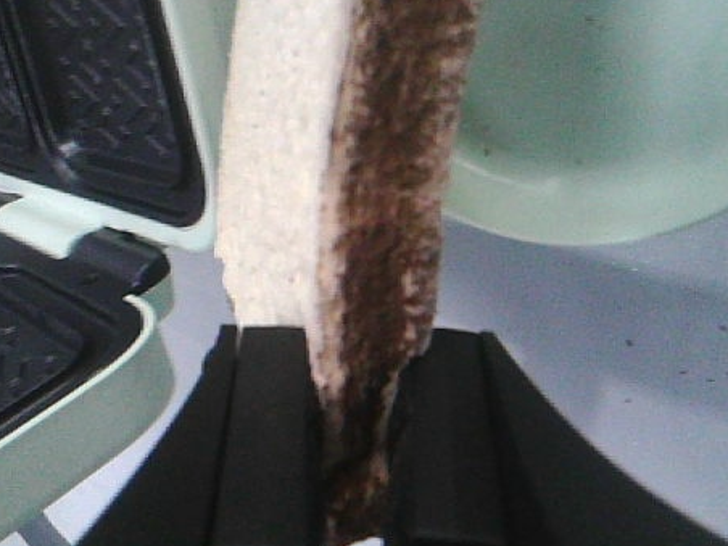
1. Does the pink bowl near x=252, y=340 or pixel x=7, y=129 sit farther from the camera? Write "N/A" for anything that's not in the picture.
N/A
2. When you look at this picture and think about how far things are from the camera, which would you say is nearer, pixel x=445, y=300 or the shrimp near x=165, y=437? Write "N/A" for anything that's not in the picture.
N/A
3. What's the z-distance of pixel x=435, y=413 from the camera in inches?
3.9
